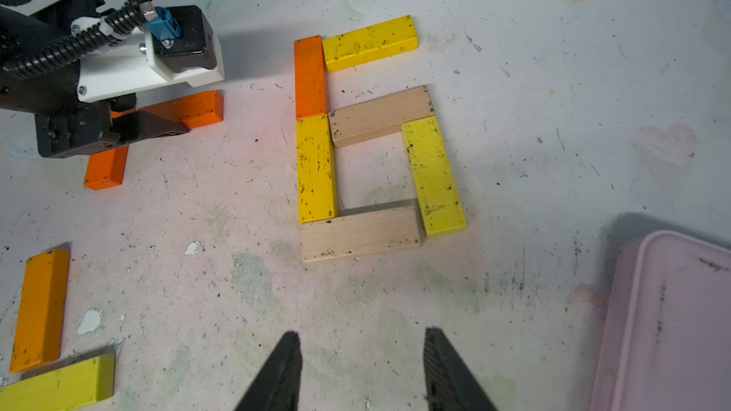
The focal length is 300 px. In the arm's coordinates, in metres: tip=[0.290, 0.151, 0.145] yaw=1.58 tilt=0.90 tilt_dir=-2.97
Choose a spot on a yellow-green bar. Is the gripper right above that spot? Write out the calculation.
Yellow-green bar: at (69, 388)
Spot straight below the gripper: (394, 327)
Offset right in the picture ≈ -0.243 m
Offset up in the picture ≈ -0.041 m
Picture right, in the arm's axes = (cos(yaw), sin(yaw)) = (cos(1.58), sin(1.58)) = (-0.009, 1.000)
Picture up, in the arm's axes = (-sin(yaw), cos(yaw)) = (-1.000, -0.009)
Move = offset right · picture right + offset up · picture up = -0.243 · (-0.009, 1.000) + (-0.041) · (-1.000, -0.009) = (0.043, -0.243) m
New position = tip + move = (0.290, 0.151) + (0.043, -0.243) = (0.333, -0.092) m
Distance to move = √(0.043² + (-0.243)²) = 0.247 m
Lined up (within 0.02 m)? 0.247 ≥ 0.02, so no
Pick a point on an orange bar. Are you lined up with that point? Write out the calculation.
Orange bar: at (45, 283)
Spot straight below the gripper: (394, 327)
Offset right in the picture ≈ -0.300 m
Offset up in the picture ≈ 0.029 m
Picture right, in the arm's axes = (cos(yaw), sin(yaw)) = (cos(1.58), sin(1.58)) = (-0.009, 1.000)
Picture up, in the arm's axes = (-sin(yaw), cos(yaw)) = (-1.000, -0.009)
Move = offset right · picture right + offset up · picture up = -0.300 · (-0.009, 1.000) + 0.029 · (-1.000, -0.009) = (-0.026, -0.300) m
New position = tip + move = (0.290, 0.151) + (-0.026, -0.300) = (0.264, -0.149) m
Distance to move = √((-0.026)² + (-0.300)²) = 0.301 m
Lined up (within 0.02 m)? 0.301 ≥ 0.02, so no
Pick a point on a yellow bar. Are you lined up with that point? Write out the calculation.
Yellow bar: at (372, 43)
Spot straight below the gripper: (394, 327)
Offset right in the picture ≈ -0.008 m
Offset up in the picture ≈ 0.230 m
Picture right, in the arm's axes = (cos(yaw), sin(yaw)) = (cos(1.58), sin(1.58)) = (-0.009, 1.000)
Picture up, in the arm's axes = (-sin(yaw), cos(yaw)) = (-1.000, -0.009)
Move = offset right · picture right + offset up · picture up = -0.008 · (-0.009, 1.000) + 0.230 · (-1.000, -0.009) = (-0.230, -0.010) m
New position = tip + move = (0.290, 0.151) + (-0.230, -0.010) = (0.060, 0.141) m
Distance to move = √((-0.230)² + (-0.010)²) = 0.230 m
Lined up (within 0.02 m)? 0.230 ≥ 0.02, so no
